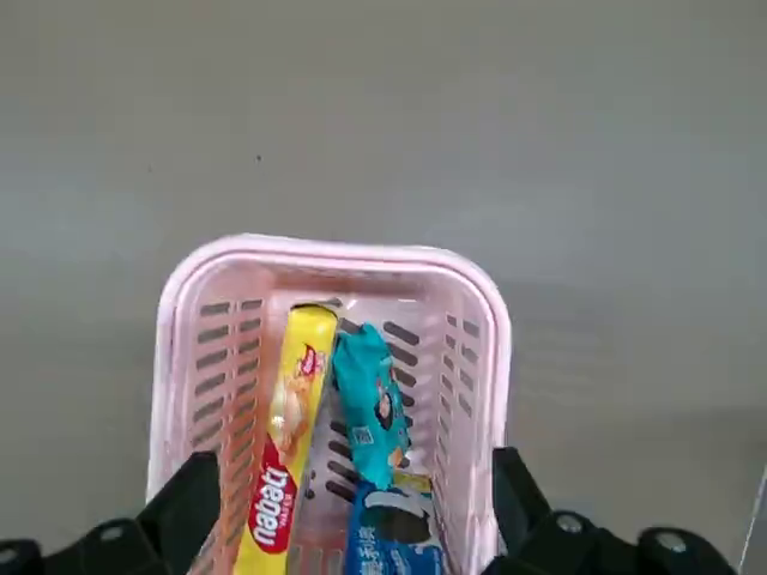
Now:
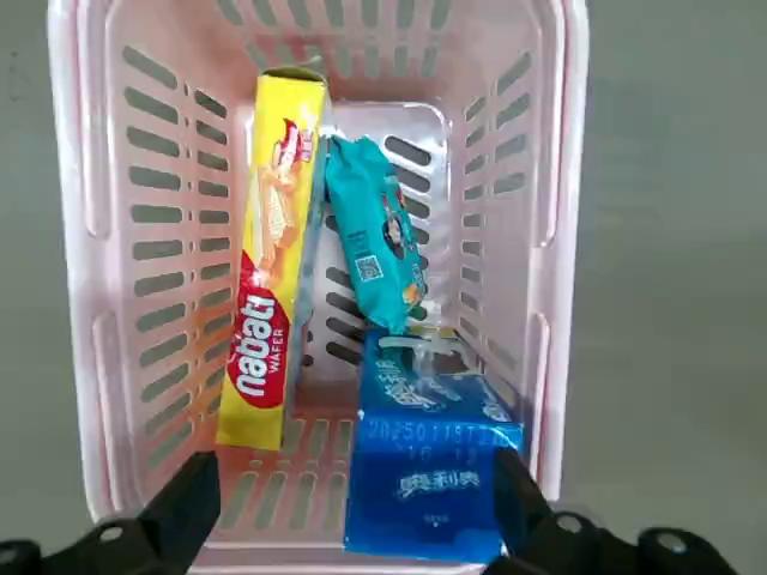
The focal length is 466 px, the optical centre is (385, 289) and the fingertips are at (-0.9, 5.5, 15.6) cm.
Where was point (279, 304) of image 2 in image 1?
[291, 476]
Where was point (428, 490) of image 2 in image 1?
out of view
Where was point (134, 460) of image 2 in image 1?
out of view
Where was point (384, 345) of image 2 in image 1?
[369, 504]
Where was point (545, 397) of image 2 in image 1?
out of view
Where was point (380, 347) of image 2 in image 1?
[366, 507]
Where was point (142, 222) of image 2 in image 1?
[199, 420]
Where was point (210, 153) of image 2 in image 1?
[247, 341]
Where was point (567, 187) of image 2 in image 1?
[494, 432]
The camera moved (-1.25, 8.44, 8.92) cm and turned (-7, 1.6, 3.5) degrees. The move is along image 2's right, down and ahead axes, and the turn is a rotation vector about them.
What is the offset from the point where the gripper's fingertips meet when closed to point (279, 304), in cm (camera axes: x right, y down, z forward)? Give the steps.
Same point in image 1: (291, 476)
Lens distortion: small
Corrected for the turn = (291, 476) rotated by (7, -1.6, -3.5) degrees = (291, 419)
Parallax in y = 419 - 304 = 115 px
Pixels from centre = 419 - 289 = 130 px
Depth = (focal length × move down - pixels from centre × move ahead) / parallax = (466 × 8.44 - 130 × 8.92) / 115 = (3933.04 - 1159.6) / 115 = 2773.44 / 115 = 24.1 cm
Right of the camera = (x - centre x) × depth / focal length = (279 - 385) × 24.1 / 466 = -5.5 cm
Down from the camera = (y - centre y) × depth / focal length = (304 - 289) × 24.1 / 466 = 0.8 cm
Offset = (right, down, depth) - fingertips = (-5.5, 0.8, 24.1) - (-0.9, 5.5, 15.6) = (-4.6, -4.7, 8.5) cm
If I closed now, would that point be between the fingertips? no
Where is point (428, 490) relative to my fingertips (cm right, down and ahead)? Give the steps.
Same point in image 1: out of view, so can't triangulate
Depth by eye ≈ 16.4 cm
Right of the camera = (x - centre x) × depth / focal length = (428 - 385) × 16.4 / 466 = 1.5 cm
Down from the camera = (y - centre y) × depth / focal length = (490 - 289) × 16.4 / 466 = 7.1 cm
Offset = (right, down, depth) - fingertips = (1.5, 7.1, 16.4) - (-0.9, 5.5, 15.6) = (2.4, 1.6, 0.8) cm
If I closed now, would that point be between the fingertips? maybe
